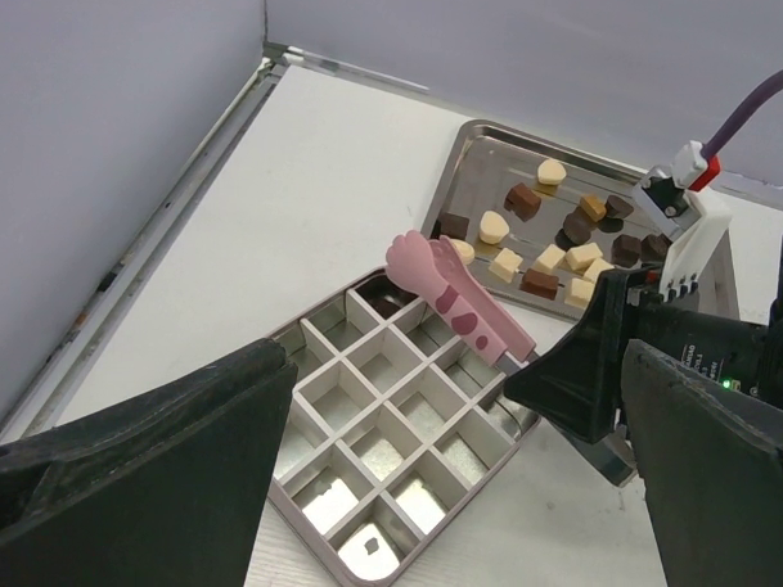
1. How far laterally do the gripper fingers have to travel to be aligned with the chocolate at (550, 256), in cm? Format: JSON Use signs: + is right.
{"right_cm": 8.4}
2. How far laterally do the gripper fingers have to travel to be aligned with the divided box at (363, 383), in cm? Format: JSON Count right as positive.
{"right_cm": -7.3}
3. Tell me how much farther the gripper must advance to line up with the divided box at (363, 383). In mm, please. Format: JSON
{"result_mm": 116}
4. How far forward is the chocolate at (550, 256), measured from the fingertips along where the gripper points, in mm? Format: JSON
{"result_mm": 305}
